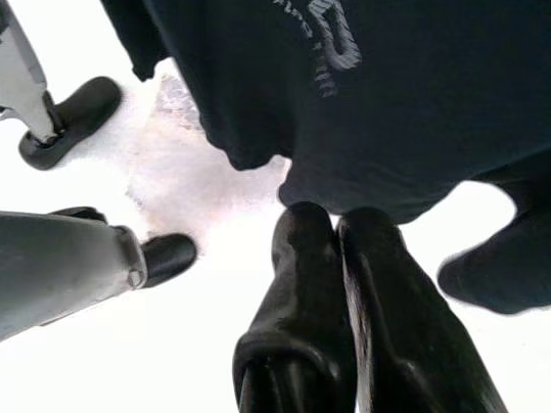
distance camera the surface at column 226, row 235 Around 66.7 centimeters.
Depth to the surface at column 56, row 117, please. Around 59.0 centimeters.
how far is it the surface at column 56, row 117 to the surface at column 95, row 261 My estimate is 39.4 centimeters.
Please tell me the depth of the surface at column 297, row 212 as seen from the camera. Depth: 9.6 centimeters.
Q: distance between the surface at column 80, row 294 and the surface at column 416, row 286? About 25.5 centimeters, straight-line.
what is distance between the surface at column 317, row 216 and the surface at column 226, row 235 ~58.2 centimeters
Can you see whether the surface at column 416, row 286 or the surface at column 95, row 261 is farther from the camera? The surface at column 95, row 261 is further away.
